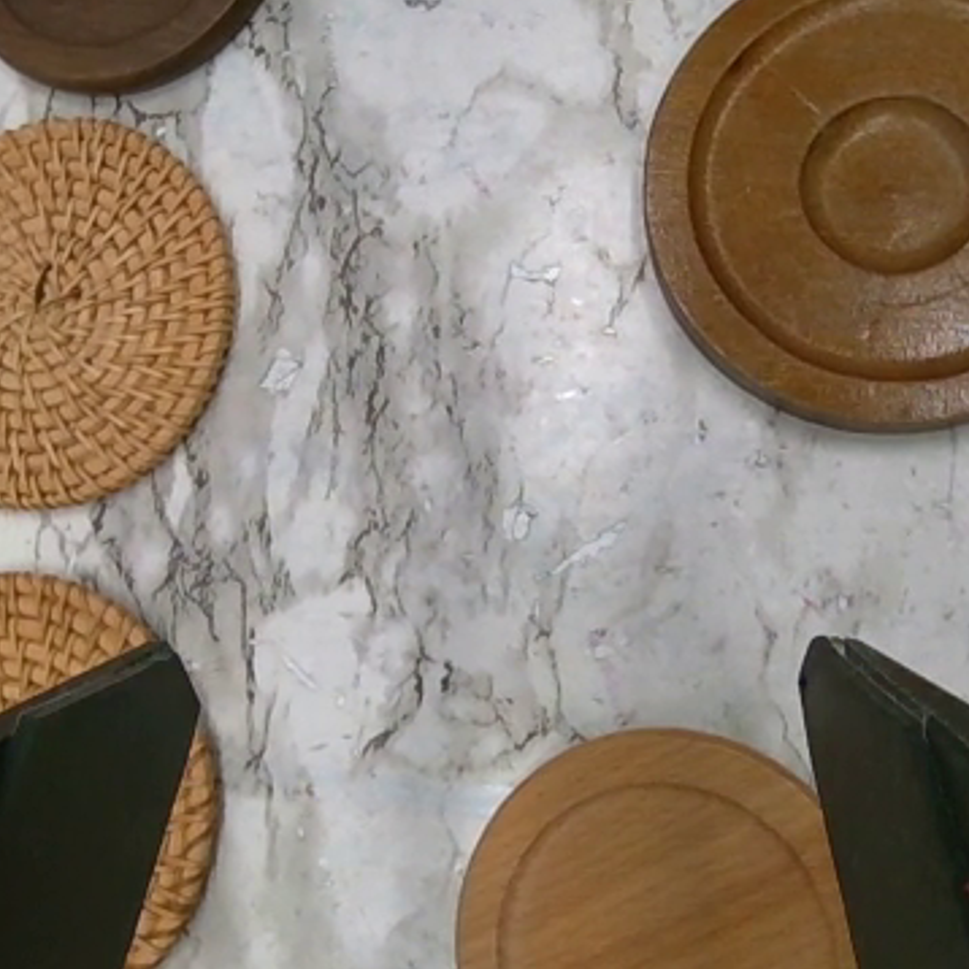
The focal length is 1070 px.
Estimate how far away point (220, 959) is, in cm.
24.1
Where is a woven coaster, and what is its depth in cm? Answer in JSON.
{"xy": [52, 331], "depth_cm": 25.9}
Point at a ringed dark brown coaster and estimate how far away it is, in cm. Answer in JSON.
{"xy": [905, 174], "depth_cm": 23.3}
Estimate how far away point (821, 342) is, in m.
0.228
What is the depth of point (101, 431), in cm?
25.5
